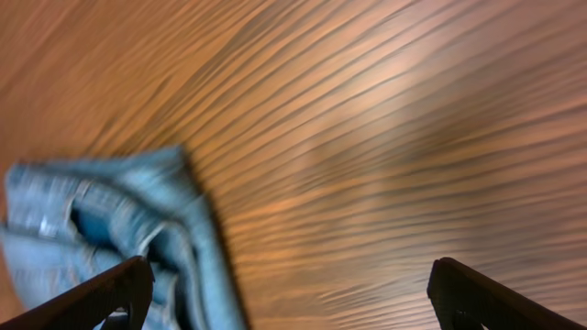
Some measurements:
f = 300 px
Say whether the denim at column 125, row 191 is left of the gripper.
Answer:
Yes.
What's the remaining forward stroke to the denim at column 125, row 191? Tell me briefly.
Answer:
Approx. 128 millimeters.
